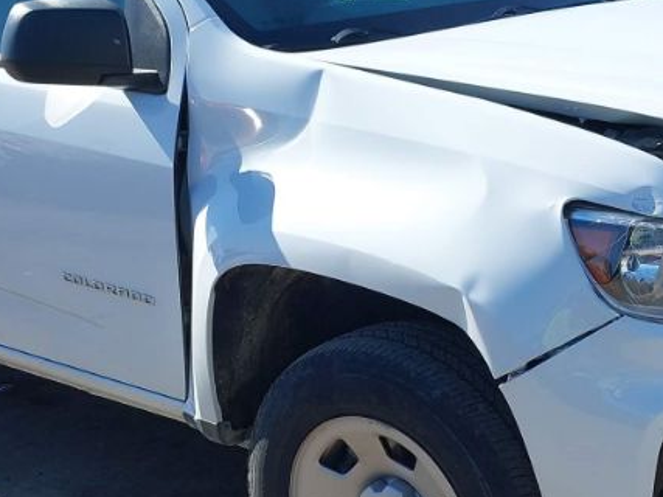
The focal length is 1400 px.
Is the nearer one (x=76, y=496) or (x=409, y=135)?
(x=409, y=135)

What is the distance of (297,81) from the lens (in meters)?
3.14

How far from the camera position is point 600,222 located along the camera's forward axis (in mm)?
2604

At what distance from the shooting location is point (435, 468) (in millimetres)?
2877

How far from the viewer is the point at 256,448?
322 centimetres

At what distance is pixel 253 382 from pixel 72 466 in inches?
58.5

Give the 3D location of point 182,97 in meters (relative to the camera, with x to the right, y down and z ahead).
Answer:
(-0.35, -0.36, 3.34)

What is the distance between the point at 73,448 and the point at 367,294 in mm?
2034

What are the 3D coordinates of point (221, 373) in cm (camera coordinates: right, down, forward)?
(-26, 30, 334)

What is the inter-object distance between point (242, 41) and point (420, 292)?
87cm

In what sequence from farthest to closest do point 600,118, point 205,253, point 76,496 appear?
point 76,496
point 205,253
point 600,118

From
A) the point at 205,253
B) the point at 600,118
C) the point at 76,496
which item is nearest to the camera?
the point at 600,118

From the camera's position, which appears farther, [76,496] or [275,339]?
[76,496]

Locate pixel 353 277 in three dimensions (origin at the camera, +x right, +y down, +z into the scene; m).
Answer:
(0.04, 0.06, 2.90)

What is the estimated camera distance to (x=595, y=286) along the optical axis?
102 inches

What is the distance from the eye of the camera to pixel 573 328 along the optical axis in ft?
8.51

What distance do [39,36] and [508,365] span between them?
1356mm

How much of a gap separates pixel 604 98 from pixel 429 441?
762 millimetres

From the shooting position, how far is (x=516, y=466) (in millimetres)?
2720

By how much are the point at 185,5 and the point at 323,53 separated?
1.27ft

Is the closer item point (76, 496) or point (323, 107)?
point (323, 107)

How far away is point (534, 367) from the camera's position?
2.63 metres

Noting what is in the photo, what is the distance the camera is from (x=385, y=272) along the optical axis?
9.31 ft
